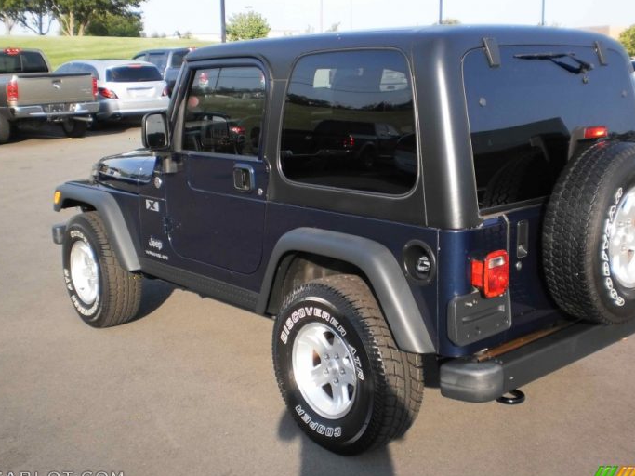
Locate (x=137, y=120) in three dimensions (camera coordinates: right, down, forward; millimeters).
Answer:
(-5054, -3296, 20859)

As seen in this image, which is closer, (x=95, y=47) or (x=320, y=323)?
(x=320, y=323)

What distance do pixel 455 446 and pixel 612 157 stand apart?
1.55m

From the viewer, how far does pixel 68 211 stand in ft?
31.7

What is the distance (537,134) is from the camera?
338 cm

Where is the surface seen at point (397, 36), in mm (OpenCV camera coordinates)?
(348, -876, 3241)

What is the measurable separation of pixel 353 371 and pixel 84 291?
9.14 ft

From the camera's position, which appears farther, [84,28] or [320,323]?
[84,28]

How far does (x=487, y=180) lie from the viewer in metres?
3.17

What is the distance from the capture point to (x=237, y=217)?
13.2 ft

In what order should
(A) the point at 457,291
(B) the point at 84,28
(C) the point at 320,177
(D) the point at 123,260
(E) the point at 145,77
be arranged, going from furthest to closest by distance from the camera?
(B) the point at 84,28 → (E) the point at 145,77 → (D) the point at 123,260 → (C) the point at 320,177 → (A) the point at 457,291

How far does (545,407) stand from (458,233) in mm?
1495

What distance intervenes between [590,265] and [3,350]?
12.6ft

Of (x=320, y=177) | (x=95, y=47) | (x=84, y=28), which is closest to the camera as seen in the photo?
(x=320, y=177)

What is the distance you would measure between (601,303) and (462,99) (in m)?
1.07

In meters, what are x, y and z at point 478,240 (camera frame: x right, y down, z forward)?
(0.66, 0.01, 3.06)

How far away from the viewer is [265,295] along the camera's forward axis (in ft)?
12.6

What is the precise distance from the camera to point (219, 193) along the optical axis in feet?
13.6

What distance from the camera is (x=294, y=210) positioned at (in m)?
3.70

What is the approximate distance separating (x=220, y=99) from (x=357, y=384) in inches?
73.1

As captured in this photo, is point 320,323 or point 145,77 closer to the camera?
point 320,323

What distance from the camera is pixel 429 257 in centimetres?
309

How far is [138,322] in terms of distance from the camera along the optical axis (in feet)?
18.1
